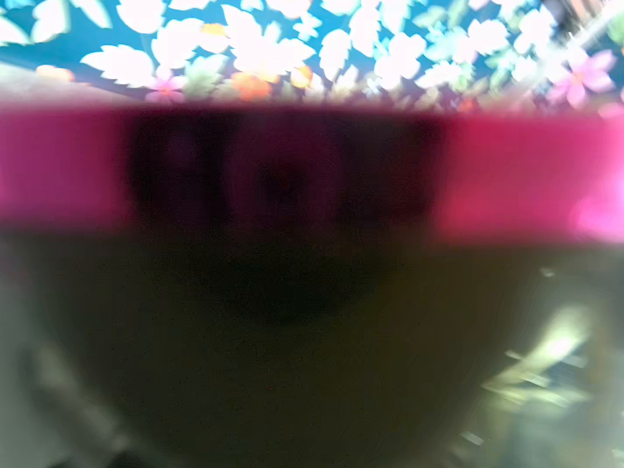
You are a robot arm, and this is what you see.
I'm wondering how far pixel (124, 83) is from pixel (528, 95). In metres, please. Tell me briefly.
Looks like 0.830 metres.
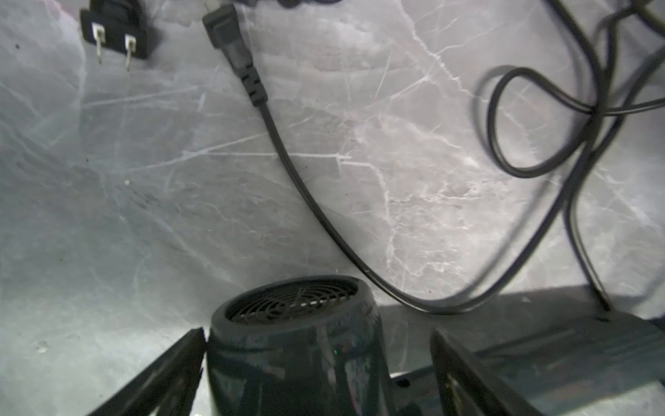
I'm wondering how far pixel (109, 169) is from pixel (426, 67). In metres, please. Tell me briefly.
Looks like 0.202 metres.
